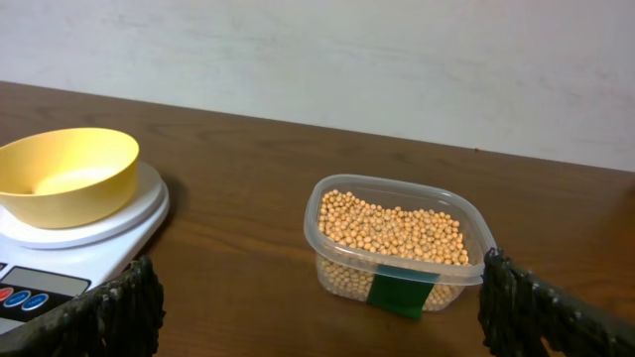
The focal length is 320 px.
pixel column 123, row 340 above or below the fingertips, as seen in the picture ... Below
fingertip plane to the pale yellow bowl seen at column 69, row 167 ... 22.9 cm
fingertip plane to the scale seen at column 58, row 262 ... 13.4 cm
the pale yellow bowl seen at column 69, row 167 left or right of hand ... Left
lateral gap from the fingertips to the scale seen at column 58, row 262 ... 21.0 cm left
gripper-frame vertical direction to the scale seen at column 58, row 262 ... Down
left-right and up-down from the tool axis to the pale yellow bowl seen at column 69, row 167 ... 25.3 cm left, 5.6 cm down
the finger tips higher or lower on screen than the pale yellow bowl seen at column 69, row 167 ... Lower
